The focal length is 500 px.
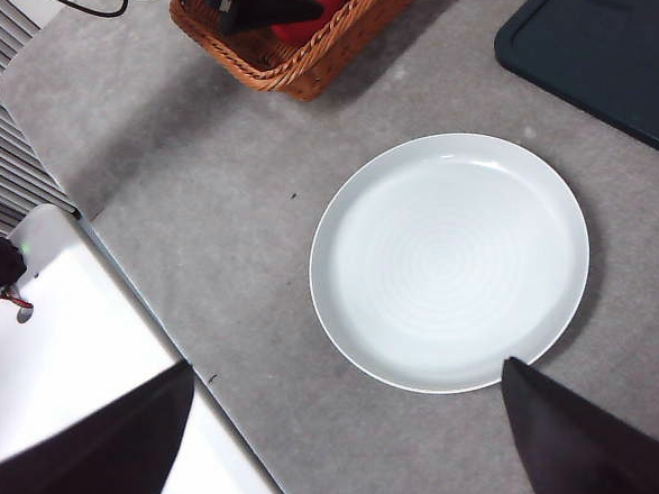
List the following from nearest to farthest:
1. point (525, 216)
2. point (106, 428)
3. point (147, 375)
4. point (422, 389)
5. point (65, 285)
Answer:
1. point (106, 428)
2. point (422, 389)
3. point (525, 216)
4. point (147, 375)
5. point (65, 285)

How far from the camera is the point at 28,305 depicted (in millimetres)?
488

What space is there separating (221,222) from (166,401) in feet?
1.132

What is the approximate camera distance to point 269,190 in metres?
0.436

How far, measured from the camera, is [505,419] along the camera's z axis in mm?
300

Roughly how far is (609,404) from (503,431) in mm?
61

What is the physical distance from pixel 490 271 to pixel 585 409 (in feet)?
0.816

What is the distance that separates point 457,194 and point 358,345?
12.9 cm

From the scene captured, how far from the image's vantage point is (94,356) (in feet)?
1.439

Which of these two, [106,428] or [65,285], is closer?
[106,428]

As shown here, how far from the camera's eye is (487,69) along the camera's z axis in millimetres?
397

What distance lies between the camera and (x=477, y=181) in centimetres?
35.9

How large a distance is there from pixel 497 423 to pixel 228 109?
365 millimetres

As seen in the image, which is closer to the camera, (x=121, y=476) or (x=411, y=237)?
(x=121, y=476)

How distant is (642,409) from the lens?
0.902ft

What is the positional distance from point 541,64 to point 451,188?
0.381 ft

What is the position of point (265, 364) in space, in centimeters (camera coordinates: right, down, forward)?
(-4.7, 8.7, 37.5)

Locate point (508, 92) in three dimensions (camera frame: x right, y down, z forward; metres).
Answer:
(0.135, -0.117, 0.382)

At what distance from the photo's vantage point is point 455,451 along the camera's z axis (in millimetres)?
304

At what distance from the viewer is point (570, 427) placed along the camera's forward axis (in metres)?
0.088

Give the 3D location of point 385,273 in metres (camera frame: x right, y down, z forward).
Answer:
(0.040, 0.019, 0.361)

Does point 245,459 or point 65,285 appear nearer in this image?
point 245,459

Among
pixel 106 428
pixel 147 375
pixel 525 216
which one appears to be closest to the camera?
pixel 106 428
